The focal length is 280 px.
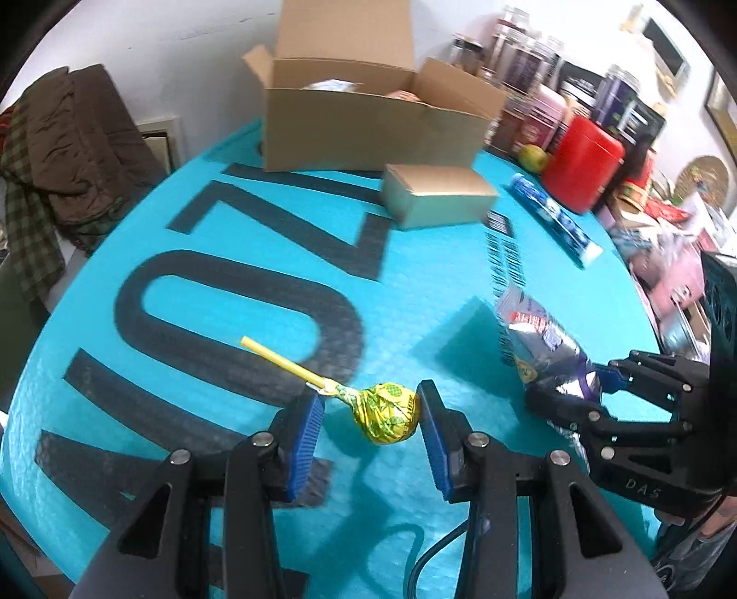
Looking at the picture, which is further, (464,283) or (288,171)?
(288,171)

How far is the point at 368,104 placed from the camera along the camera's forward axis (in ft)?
0.628

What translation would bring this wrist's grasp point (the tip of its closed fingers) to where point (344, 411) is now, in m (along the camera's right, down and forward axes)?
(-0.011, 0.015, 0.005)

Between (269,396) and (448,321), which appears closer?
(269,396)

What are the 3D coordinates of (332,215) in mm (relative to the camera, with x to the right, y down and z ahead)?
(-28, -77, 213)

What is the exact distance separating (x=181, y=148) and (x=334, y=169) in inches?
28.52

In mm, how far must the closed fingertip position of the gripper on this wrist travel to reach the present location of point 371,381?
17

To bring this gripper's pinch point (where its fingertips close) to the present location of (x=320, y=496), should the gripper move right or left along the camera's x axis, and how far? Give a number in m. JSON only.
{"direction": "left", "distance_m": 0.021}

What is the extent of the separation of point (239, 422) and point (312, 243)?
0.126m

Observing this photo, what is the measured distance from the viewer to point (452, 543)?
0.103 metres

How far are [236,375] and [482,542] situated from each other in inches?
5.20

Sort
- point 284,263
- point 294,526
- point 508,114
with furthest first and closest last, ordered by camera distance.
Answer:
point 508,114
point 284,263
point 294,526

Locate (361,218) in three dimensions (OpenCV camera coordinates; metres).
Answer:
(-0.005, -0.075, 0.217)

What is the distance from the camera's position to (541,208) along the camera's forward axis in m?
0.279

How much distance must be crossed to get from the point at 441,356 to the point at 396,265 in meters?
0.072

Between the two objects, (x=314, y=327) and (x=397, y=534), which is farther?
(x=314, y=327)

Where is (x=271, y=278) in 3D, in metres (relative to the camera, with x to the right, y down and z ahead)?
(-0.061, -0.021, 0.170)

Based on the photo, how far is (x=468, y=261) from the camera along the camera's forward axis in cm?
21.5

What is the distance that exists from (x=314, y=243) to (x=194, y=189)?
0.135 m

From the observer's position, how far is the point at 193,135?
579 millimetres

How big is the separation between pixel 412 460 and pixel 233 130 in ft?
2.675

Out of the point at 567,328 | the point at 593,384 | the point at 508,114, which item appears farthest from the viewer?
the point at 508,114

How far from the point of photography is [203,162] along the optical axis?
0.227 m

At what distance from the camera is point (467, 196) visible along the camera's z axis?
0.687ft

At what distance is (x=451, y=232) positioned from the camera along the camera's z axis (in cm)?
23.1

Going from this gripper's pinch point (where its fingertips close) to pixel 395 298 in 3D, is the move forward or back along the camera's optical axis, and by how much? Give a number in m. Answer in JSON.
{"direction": "forward", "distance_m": 0.050}

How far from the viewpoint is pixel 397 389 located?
10.8 centimetres
